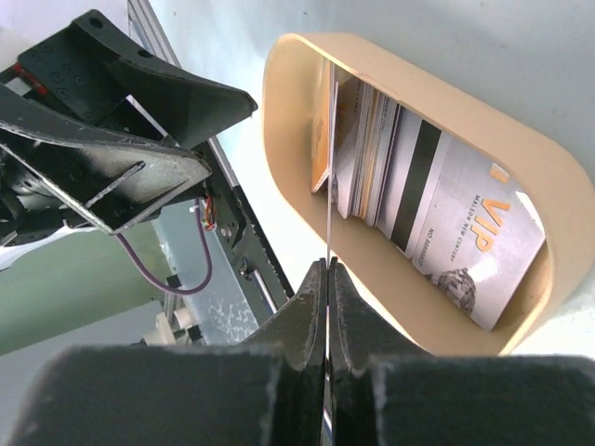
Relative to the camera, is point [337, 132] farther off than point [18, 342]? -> no
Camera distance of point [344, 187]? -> 23.0 cm
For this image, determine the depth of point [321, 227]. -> 23.8 cm
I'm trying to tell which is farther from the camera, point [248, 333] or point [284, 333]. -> point [248, 333]
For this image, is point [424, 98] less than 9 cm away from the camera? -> no
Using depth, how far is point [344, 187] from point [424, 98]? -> 8.5 cm
